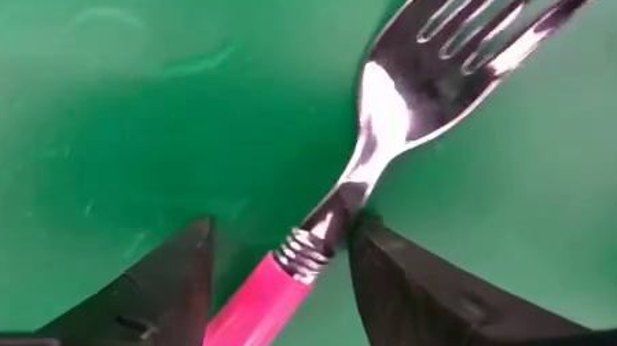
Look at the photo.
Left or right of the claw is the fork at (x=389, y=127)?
Right
